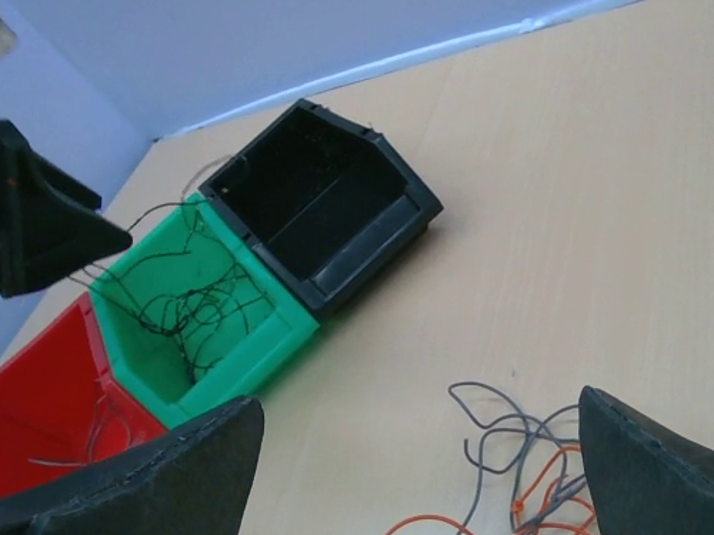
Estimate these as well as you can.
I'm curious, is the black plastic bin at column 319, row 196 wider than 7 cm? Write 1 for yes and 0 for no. 1
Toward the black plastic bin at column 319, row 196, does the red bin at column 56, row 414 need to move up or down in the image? up
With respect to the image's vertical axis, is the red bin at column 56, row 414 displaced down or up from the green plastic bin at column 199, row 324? down
